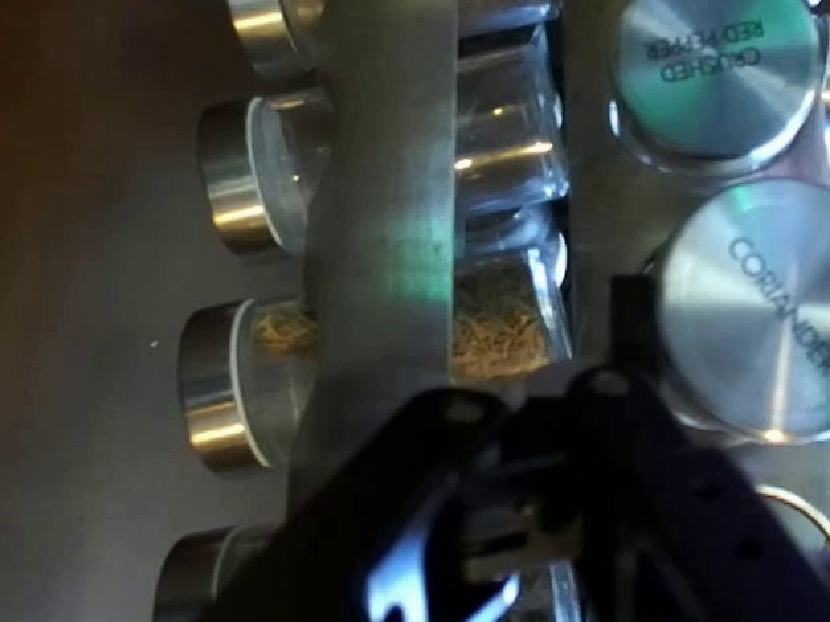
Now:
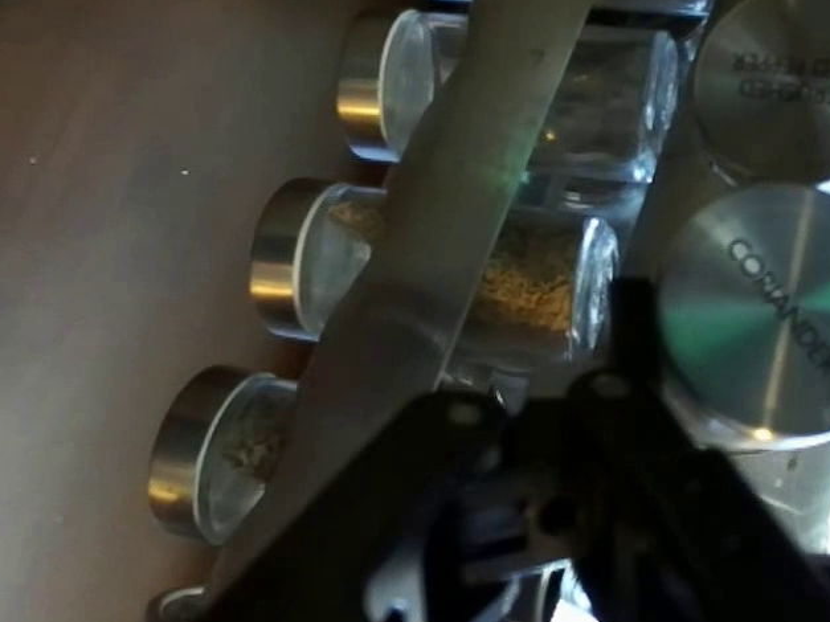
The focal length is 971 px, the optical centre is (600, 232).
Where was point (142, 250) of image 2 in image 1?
[136, 432]
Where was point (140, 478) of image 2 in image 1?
out of view
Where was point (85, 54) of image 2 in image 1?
out of view
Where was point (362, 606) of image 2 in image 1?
on the gripper
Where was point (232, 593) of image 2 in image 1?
on the gripper
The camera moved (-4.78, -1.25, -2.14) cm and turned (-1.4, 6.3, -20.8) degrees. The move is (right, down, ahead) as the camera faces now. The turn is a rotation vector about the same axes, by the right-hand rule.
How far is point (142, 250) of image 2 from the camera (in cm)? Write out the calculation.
Same point in image 1: (136, 432)
Lens distortion: small
Without the rotation = (136, 432) rotated by (1.4, -6.3, 20.8) degrees = (-40, 212)
Parallax in x = -40 - 142 = -182 px
Pixels from centre = -40 - 600 = -640 px
Depth = (focal length · move right - pixels from centre · move ahead) / parallax = (971 · (-4.78) - (-640) · (-2.14)) / (-182) = (-4641.38 - 1369.6) / (-182) = -6010.98 / (-182) = 33.0 cm
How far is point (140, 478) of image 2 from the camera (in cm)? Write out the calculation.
Same point in image 1: out of view, so can't triangulate
Depth ≈ 36.6 cm
